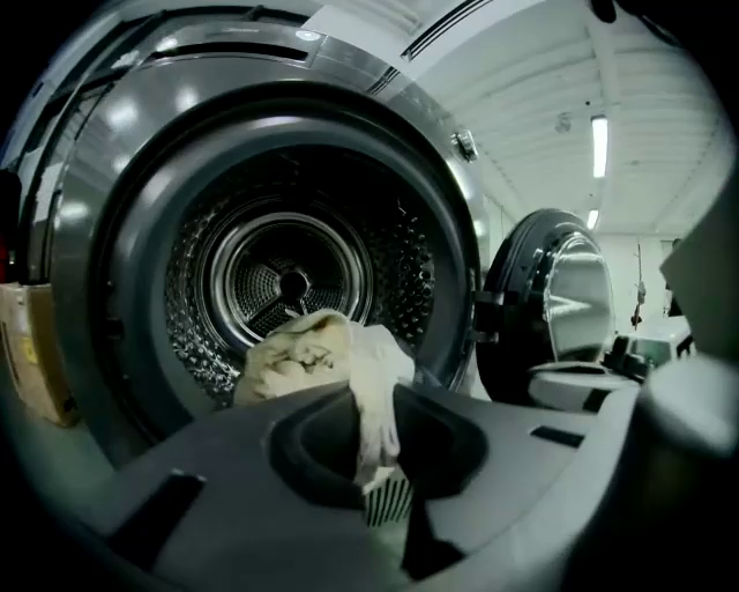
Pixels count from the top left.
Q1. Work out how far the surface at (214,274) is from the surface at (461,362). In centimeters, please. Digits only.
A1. 63.8

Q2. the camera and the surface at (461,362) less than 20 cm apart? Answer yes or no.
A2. No.

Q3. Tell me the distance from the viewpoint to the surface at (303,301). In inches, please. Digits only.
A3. 22.9

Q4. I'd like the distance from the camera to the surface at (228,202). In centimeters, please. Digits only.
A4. 34.6

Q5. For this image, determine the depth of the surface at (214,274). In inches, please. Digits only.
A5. 15.5

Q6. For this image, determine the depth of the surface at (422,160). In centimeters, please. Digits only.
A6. 19.0

